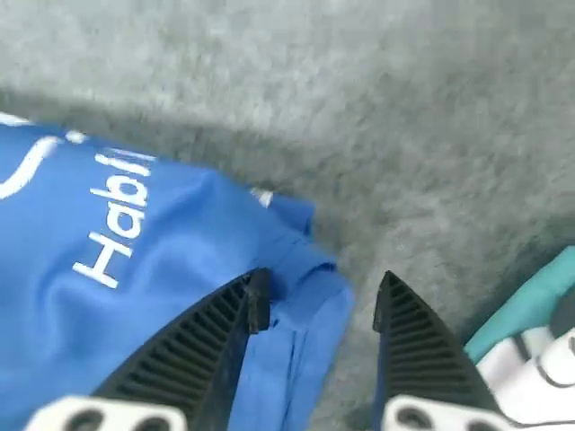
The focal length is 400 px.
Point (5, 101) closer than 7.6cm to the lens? no
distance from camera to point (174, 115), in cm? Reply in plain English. The estimated depth of point (174, 115) from the camera is 16.5cm.
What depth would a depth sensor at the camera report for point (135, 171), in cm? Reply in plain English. Point (135, 171) sits 14.5cm from the camera.
